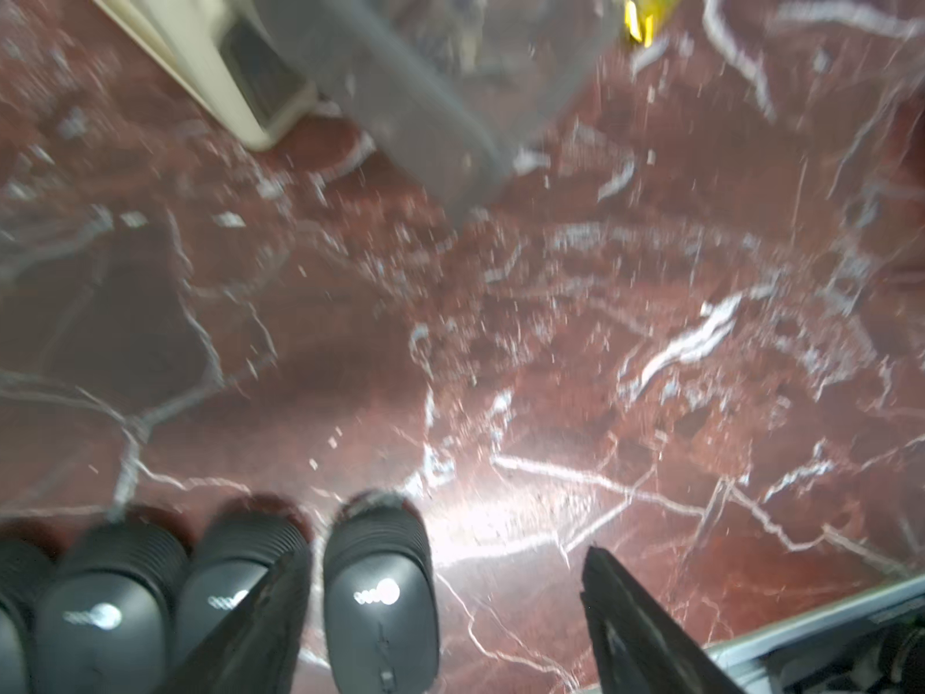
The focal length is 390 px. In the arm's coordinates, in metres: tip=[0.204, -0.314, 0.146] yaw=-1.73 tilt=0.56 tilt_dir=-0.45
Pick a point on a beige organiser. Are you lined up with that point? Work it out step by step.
Beige organiser: pixel (180, 30)
Going straight down, the gripper lands at: (404, 453)
Offset right in the image ≈ -0.088 m
Offset up in the image ≈ 0.162 m
Image right, in the arm's axes = (cos(yaw), sin(yaw)) = (cos(-1.73), sin(-1.73)) = (-0.159, -0.987)
Image up, in the arm's axes = (-sin(yaw), cos(yaw)) = (0.987, -0.159)
Move = offset right * image right + offset up * image up = -0.088 * (-0.159, -0.987) + 0.162 * (0.987, -0.159) = (0.174, 0.061) m
Goal = tip + move = (0.204, -0.314) + (0.174, 0.061) = (0.378, -0.253) m
Distance to move = sqrt(0.174^2 + 0.061^2) = 0.184 m
Lined up (within 0.02 m)? 0.184 >= 0.02, so no
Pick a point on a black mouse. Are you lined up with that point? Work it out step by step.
Black mouse: pixel (381, 601)
Going straight down, the gripper lands at: (404, 453)
Offset right in the image ≈ -0.014 m
Offset up in the image ≈ -0.061 m
Image right, in the arm's axes = (cos(yaw), sin(yaw)) = (cos(-1.73), sin(-1.73)) = (-0.159, -0.987)
Image up, in the arm's axes = (-sin(yaw), cos(yaw)) = (0.987, -0.159)
Move = offset right * image right + offset up * image up = -0.014 * (-0.159, -0.987) + (-0.061) * (0.987, -0.159) = (-0.058, 0.024) m
Goal = tip + move = (0.204, -0.314) + (-0.058, 0.024) = (0.146, -0.290) m
Distance to move = sqrt((-0.058)^2 + 0.024^2) = 0.063 m
Lined up (within 0.02 m)? 0.063 >= 0.02, so no
